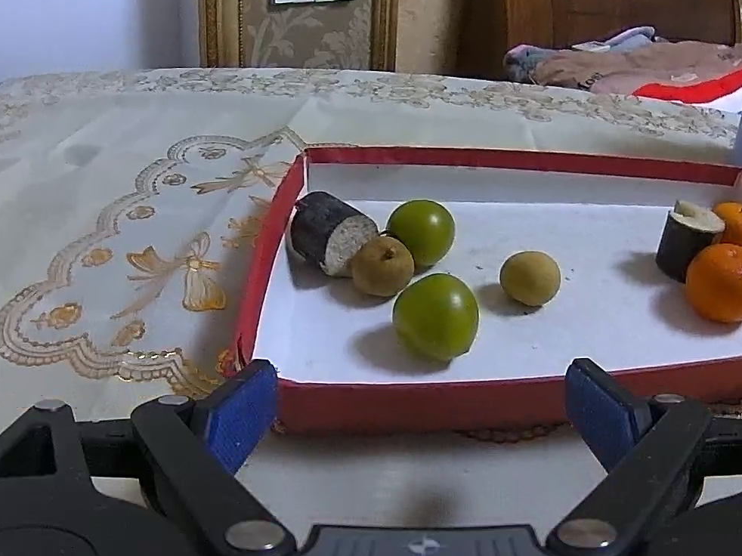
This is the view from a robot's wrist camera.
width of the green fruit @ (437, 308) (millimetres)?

I'd estimate 34 millimetres.

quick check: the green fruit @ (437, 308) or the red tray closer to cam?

Looks like the green fruit.

